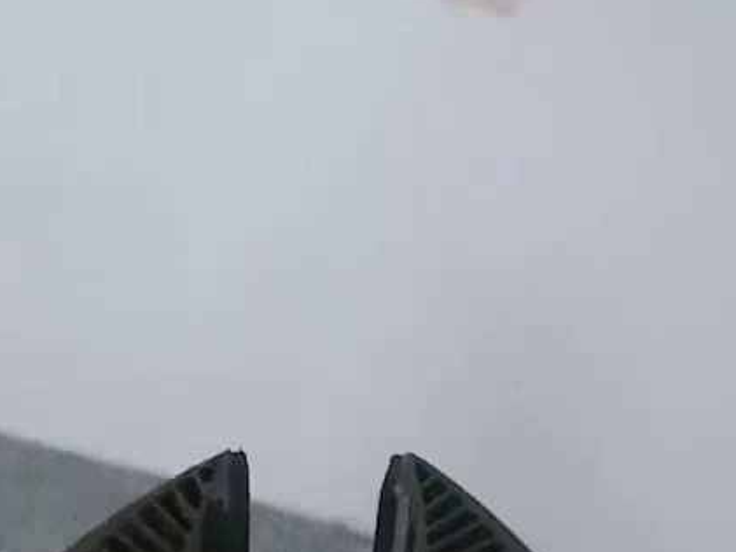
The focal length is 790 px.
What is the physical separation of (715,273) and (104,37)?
338 mm

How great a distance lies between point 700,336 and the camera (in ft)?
1.461

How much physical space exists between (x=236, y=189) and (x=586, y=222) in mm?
187

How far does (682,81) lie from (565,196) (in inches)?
2.90

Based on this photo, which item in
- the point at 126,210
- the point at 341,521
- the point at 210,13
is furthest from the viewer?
the point at 341,521

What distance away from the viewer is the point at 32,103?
0.425 metres

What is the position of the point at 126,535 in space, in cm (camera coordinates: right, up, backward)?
(-3.1, -3.3, -9.8)

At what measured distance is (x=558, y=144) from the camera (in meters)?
0.402

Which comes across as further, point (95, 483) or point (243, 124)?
point (95, 483)

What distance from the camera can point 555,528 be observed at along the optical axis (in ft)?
1.732

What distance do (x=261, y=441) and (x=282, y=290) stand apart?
12.2 centimetres

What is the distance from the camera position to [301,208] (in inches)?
17.18

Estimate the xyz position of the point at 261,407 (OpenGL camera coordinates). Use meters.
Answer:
(-0.070, -0.087, -0.510)

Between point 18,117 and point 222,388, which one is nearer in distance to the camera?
point 18,117

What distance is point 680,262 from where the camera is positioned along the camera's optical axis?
1.395 ft

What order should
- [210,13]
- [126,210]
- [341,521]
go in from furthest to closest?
1. [341,521]
2. [126,210]
3. [210,13]

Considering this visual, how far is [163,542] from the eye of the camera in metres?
0.099

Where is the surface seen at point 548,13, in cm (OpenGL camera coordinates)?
(8.1, 11.9, -37.3)

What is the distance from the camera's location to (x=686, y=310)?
43.8 centimetres

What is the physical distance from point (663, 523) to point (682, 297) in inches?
6.66

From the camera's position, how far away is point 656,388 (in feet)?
1.526

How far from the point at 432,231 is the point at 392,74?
0.087 metres
